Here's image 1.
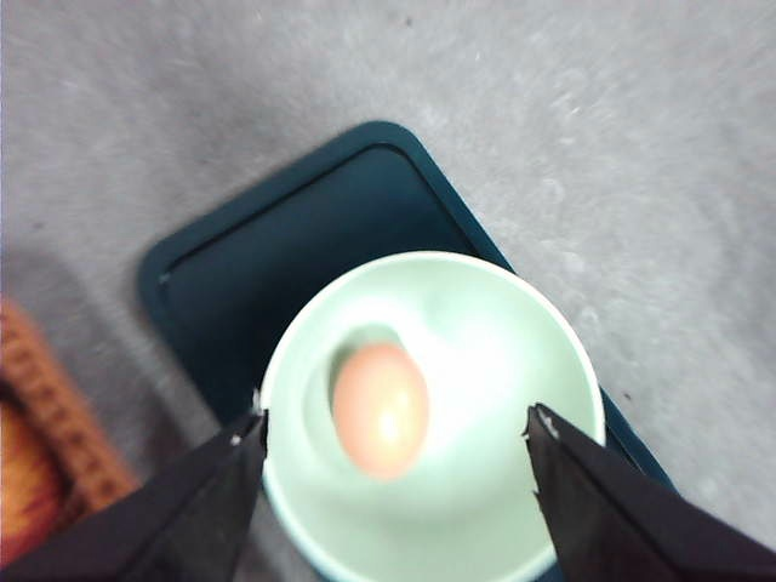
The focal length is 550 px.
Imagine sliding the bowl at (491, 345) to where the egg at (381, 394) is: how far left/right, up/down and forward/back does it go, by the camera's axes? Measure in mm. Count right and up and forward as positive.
-52, -21, -12

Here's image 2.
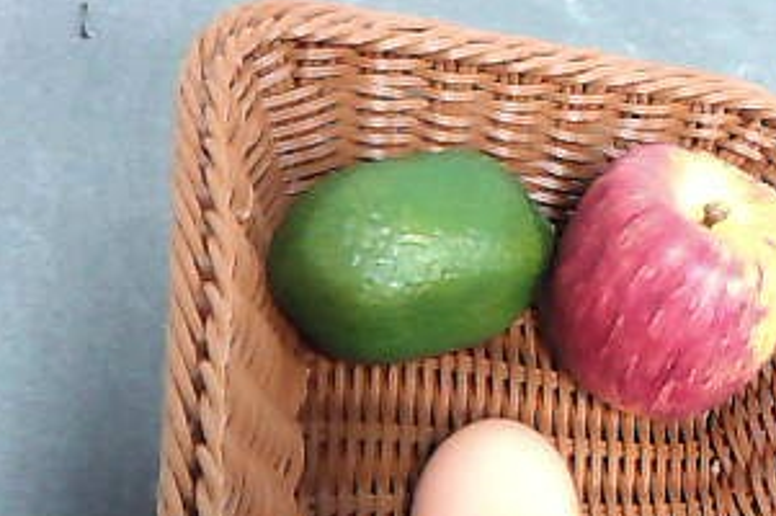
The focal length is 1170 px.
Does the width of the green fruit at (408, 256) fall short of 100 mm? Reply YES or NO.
YES

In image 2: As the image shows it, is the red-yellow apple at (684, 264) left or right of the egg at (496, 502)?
right

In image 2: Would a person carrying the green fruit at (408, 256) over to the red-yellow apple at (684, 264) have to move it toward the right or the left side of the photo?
right

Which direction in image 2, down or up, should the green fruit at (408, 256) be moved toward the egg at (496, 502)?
down

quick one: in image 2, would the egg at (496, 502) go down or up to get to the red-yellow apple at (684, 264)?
up

